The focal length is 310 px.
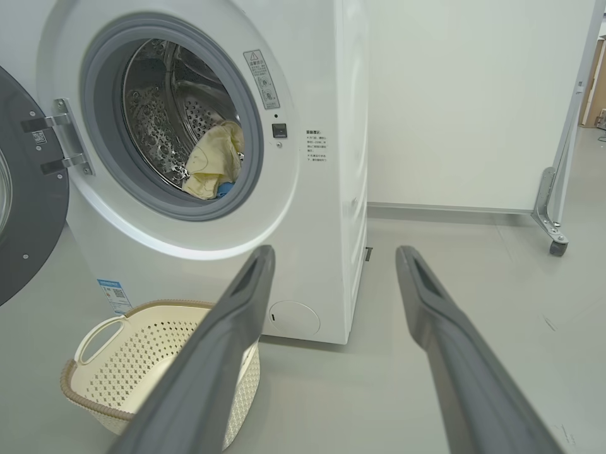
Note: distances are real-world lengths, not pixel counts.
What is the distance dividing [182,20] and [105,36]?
130 mm

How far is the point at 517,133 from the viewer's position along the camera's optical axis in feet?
2.88

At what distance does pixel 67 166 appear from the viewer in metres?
0.55

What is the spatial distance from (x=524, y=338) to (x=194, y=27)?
806 millimetres

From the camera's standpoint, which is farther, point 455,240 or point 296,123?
point 455,240

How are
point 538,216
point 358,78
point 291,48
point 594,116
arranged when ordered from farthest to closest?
point 594,116 → point 538,216 → point 358,78 → point 291,48

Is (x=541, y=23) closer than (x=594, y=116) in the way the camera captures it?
Yes

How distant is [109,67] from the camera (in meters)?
0.52

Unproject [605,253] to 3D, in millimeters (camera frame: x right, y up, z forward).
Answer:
(900, -74, 826)

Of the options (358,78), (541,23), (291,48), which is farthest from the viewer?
(541,23)

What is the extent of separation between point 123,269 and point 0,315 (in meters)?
0.46

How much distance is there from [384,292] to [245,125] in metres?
0.53

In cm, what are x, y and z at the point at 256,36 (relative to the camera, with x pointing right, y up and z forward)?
(-5.9, 24.6, 41.6)

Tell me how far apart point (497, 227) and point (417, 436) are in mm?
830

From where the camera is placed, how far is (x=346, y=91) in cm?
44.5

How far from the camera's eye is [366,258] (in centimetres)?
93.5

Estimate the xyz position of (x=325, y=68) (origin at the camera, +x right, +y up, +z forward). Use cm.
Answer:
(2.9, 19.9, 39.9)

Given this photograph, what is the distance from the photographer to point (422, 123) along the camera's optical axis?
93.4 centimetres

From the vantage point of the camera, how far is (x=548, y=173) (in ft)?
2.93

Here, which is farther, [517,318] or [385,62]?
[385,62]

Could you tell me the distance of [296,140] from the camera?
45.7 centimetres

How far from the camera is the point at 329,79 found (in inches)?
15.83

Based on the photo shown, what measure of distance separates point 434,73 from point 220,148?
0.64m
